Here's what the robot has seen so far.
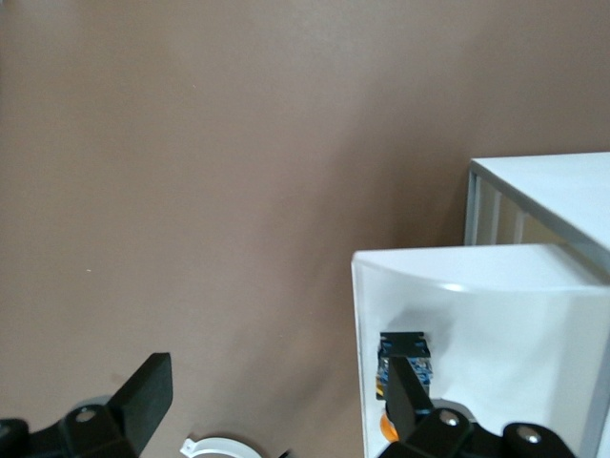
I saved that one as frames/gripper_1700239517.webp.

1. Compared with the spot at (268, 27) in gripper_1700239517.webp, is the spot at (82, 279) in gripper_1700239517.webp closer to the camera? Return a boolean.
False
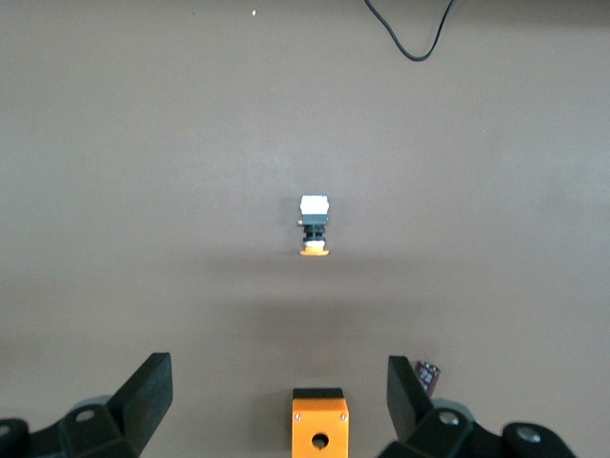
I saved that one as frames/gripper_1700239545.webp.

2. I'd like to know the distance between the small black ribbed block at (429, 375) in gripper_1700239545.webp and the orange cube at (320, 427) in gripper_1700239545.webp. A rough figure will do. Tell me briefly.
approx 16cm
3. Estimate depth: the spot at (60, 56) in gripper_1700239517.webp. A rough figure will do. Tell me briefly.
About 44cm from the camera.
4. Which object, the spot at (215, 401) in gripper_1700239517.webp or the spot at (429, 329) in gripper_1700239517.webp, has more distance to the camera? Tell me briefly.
The spot at (215, 401) in gripper_1700239517.webp is further.
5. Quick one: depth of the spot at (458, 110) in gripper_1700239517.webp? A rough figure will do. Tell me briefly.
41cm from the camera.
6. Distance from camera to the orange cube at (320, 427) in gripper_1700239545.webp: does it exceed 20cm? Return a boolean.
True
